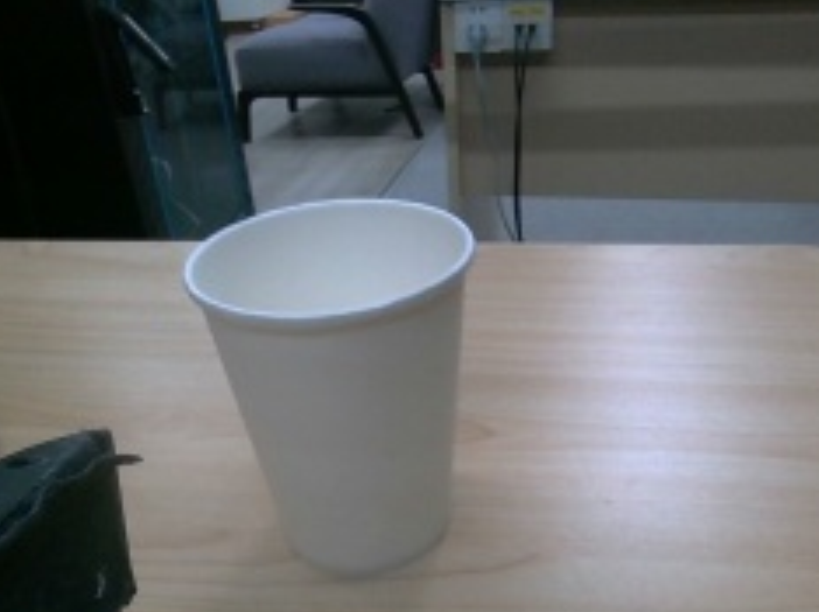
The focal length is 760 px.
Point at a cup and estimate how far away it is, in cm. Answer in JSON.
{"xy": [334, 375], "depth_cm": 17.7}
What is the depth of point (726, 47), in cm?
130.6
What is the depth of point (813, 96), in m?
1.329
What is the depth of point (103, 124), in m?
1.393
